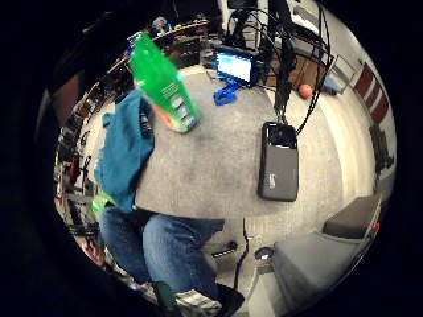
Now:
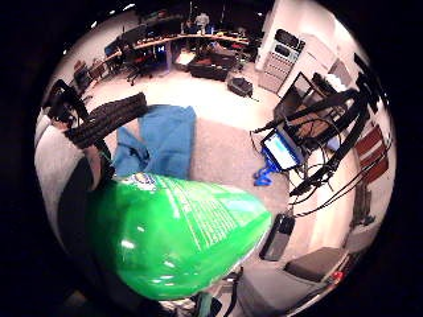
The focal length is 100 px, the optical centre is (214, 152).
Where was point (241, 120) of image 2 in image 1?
hidden
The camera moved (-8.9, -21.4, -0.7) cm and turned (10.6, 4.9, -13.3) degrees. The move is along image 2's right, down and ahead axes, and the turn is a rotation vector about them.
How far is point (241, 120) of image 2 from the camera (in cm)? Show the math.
Same point in image 1: hidden, so can't triangulate
Depth by eye ≈ 107.9 cm
